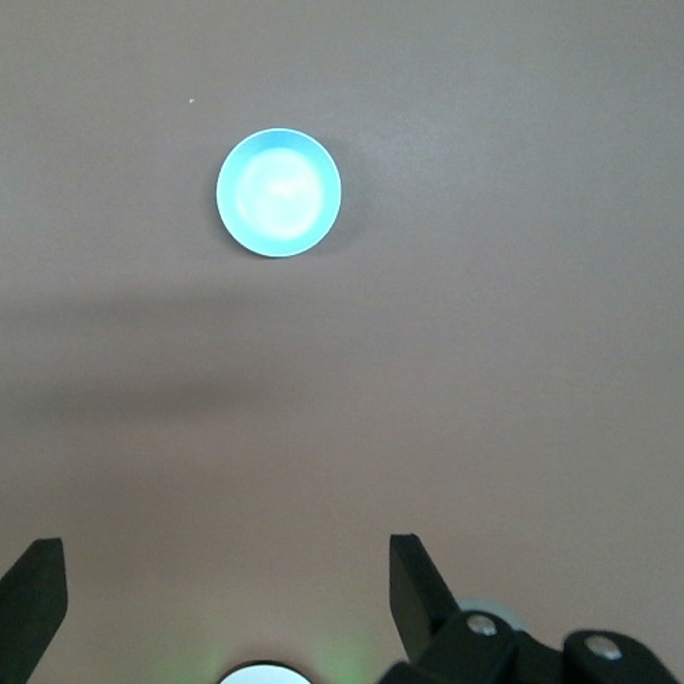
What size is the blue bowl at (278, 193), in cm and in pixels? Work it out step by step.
True span ≈ 12.2 cm
Edge pixels: (278, 128), (278, 257)
Span in the image = 257 − 128 = 129 px
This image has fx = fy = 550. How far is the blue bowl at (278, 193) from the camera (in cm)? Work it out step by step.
Distance = focal length × true span ÷ span in the image = 550 × 12.2 ÷ 129 = 52.0 cm
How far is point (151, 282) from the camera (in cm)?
59.1
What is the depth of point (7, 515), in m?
0.658
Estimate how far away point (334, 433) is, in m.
0.621
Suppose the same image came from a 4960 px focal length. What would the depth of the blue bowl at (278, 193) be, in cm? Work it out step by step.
Distance = focal length × true span ÷ span in the image = 4960 × 12.2 ÷ 129 = 469.1 cm
